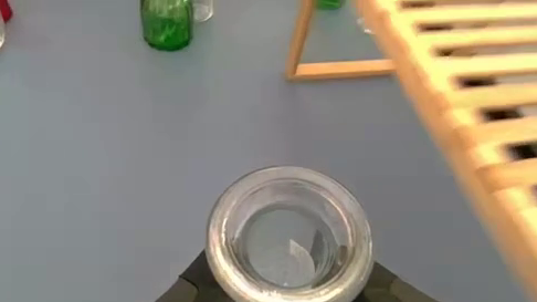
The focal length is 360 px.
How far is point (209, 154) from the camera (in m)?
0.379
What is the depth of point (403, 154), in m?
0.406
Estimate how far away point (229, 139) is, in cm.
39.2
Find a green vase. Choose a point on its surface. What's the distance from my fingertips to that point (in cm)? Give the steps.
Where the fingertips would meet: at (274, 256), depth ≈ 10.9 cm
Green vase: at (160, 17), depth ≈ 42.4 cm
Forward = object depth - fingertip depth = 42.4 - 10.9 = 31.5 cm
Right of the fingertips ≈ -10.4 cm
Down from the fingertips ≈ -22.9 cm
Distance = sqrt(forward^2 + right^2 + down^2) = sqrt(31.5^2 + (-10.4)^2 + (-22.9)^2) = 40.3 cm
